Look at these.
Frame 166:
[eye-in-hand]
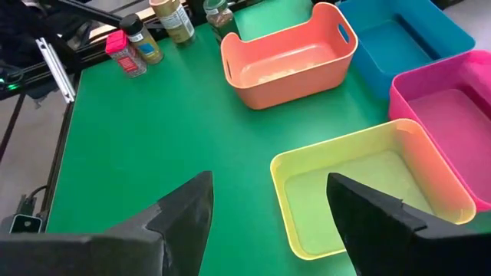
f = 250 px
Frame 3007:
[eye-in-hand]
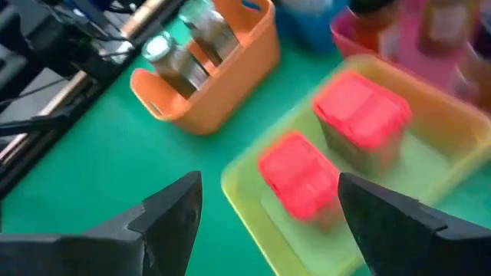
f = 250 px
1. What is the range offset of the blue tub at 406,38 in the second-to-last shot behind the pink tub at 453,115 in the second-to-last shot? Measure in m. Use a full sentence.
The front-to-back separation from the pink tub at 453,115 in the second-to-last shot back to the blue tub at 406,38 in the second-to-last shot is 0.090 m.
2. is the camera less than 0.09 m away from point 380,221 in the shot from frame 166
Yes
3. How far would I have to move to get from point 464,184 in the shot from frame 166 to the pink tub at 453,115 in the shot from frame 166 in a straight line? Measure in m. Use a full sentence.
As the crow flies, point 464,184 in the shot from frame 166 to the pink tub at 453,115 in the shot from frame 166 is 0.151 m.
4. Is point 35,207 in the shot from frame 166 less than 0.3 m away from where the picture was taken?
No
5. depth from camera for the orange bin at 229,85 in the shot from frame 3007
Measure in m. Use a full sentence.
Looking through the camera, the orange bin at 229,85 in the shot from frame 3007 is about 0.314 m away.
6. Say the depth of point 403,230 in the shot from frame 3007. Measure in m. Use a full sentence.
In camera coordinates, point 403,230 in the shot from frame 3007 has a depth of 0.069 m.
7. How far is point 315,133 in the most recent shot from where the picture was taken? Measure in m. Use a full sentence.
The camera sees point 315,133 in the most recent shot at a depth of 0.265 m.
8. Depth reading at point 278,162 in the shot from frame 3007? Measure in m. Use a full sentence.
The distance between the lens and point 278,162 in the shot from frame 3007 is 0.206 m.
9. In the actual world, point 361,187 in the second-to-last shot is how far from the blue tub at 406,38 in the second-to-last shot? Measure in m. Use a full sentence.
The straight-line distance between point 361,187 in the second-to-last shot and the blue tub at 406,38 in the second-to-last shot is 0.475 m.
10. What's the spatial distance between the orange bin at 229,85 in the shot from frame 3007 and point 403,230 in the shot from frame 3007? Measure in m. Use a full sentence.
The distance of the orange bin at 229,85 in the shot from frame 3007 from point 403,230 in the shot from frame 3007 is about 0.271 m.
